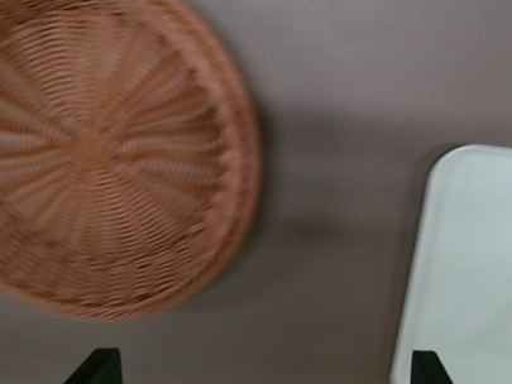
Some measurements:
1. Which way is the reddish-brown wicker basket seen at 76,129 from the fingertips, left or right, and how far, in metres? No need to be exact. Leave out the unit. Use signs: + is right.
-0.18
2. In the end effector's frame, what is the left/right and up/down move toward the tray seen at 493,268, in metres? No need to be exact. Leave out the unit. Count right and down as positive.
(0.19, 0.06)
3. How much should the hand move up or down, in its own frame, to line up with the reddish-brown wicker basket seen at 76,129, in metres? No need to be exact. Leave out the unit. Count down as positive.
-0.07
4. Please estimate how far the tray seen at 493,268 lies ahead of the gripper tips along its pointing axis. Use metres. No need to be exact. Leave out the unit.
0.28
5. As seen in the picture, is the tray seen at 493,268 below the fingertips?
no
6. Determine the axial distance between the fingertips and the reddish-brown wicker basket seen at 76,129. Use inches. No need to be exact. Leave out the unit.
11
